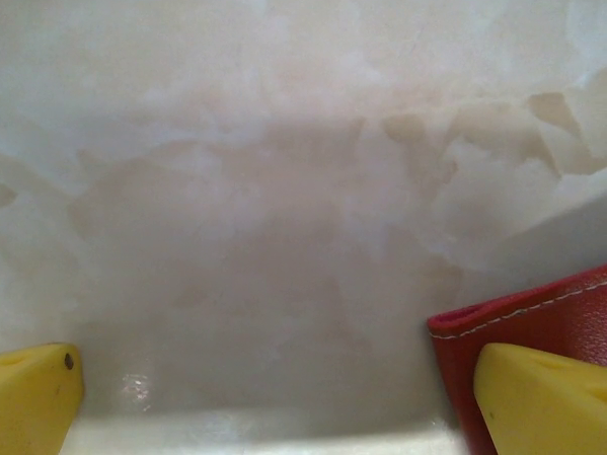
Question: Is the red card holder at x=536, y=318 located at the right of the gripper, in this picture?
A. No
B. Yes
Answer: B.

